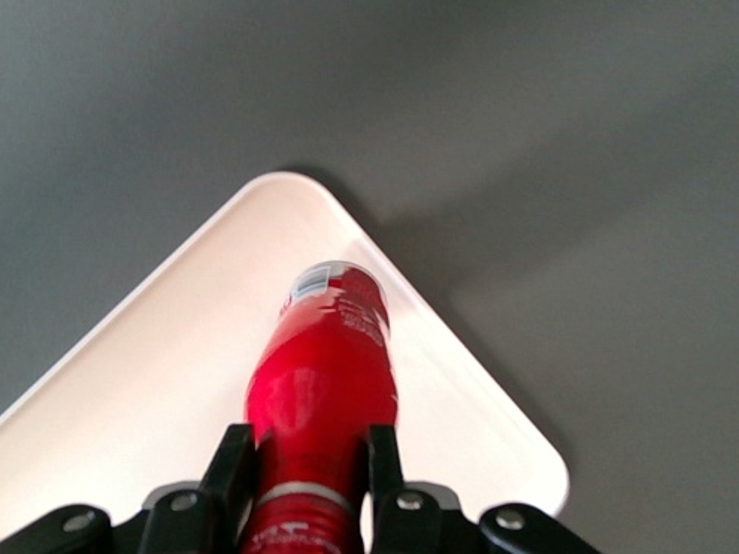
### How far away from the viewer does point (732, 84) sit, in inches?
11.3 in

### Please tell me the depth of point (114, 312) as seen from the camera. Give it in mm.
326 mm

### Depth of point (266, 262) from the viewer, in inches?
12.4 in

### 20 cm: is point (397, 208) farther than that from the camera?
yes

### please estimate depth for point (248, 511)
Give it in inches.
5.2 in

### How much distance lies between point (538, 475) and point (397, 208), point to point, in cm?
17.3 cm

